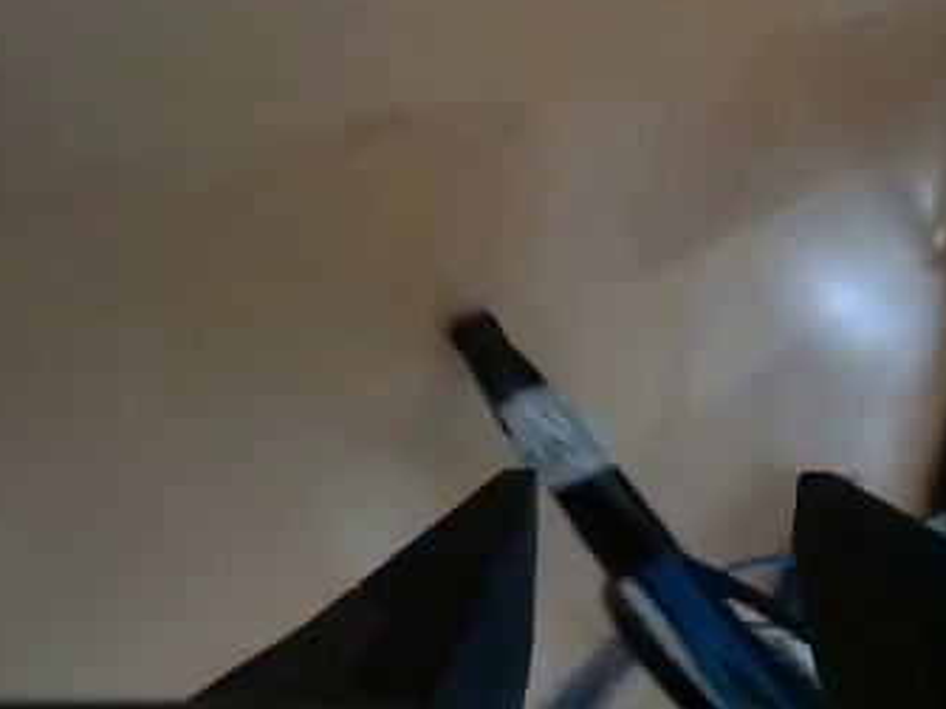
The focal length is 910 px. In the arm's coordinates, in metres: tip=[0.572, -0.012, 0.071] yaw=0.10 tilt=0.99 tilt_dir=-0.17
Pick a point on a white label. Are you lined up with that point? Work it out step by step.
White label: at (560, 453)
Where the gripper would land, going straight down: (362, 355)
Gap right in the image ≈ 0.017 m
Gap up in the image ≈ -0.020 m
Image right, in the arm's axes = (cos(yaw), sin(yaw)) = (cos(0.10), sin(0.10)) = (0.995, 0.100)
Image up, in the arm's axes = (-sin(yaw), cos(yaw)) = (-0.100, 0.995)
Move = gap right * image right + gap up * image up = 0.017 * (0.995, 0.100) + (-0.020) * (-0.100, 0.995) = (0.019, -0.018) m
New position = tip + move = (0.572, -0.012) + (0.019, -0.018) = (0.591, -0.030) m
Length of the move = sqrt(0.019^2 + (-0.018)^2) = 0.026 m
Lined up (within 0.02 m)? 0.026 >= 0.02, so no
